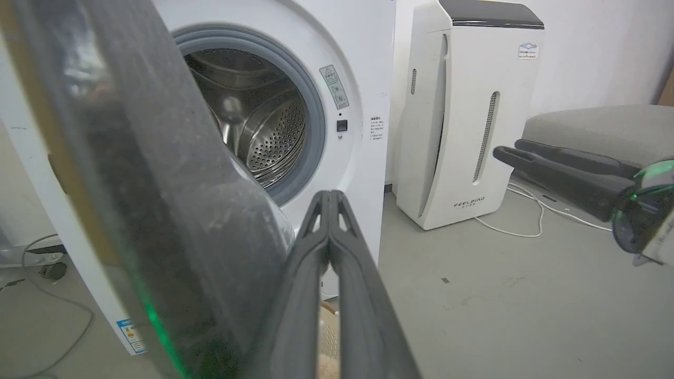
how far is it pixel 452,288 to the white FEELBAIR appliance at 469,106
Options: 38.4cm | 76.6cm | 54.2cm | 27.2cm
54.2cm
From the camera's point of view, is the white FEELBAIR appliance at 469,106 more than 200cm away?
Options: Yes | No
No
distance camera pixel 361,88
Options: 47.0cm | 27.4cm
47.0cm
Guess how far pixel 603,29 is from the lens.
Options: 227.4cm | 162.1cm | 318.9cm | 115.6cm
115.6cm
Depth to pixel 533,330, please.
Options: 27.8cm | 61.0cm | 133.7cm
61.0cm
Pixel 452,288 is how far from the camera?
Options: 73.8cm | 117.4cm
73.8cm
